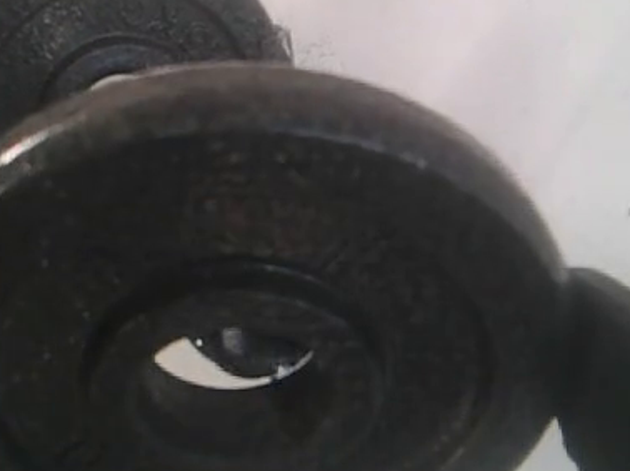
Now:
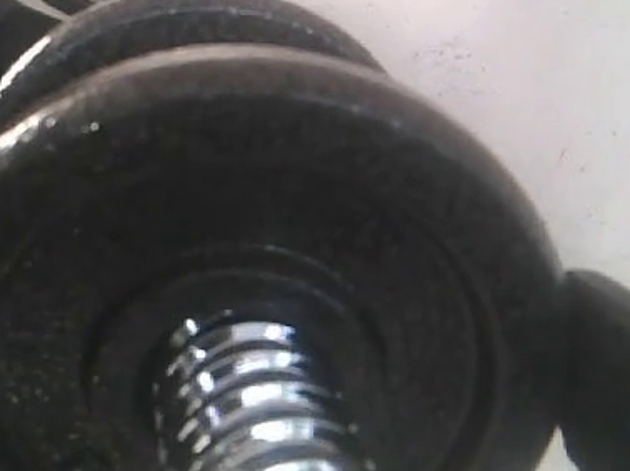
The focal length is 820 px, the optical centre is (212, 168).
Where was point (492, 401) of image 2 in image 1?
moved
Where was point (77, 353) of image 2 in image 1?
moved
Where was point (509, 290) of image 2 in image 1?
moved
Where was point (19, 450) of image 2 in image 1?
moved
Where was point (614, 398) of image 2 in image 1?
on the gripper
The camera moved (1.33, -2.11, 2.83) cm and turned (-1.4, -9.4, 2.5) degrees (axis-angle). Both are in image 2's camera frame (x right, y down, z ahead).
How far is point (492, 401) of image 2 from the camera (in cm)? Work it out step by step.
Match in image 1: it moved, so can't triangulate
Depth by eye: about 10.0 cm
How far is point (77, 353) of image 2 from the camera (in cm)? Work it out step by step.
Match in image 1: it moved, so can't triangulate
Depth by eye: about 9.7 cm
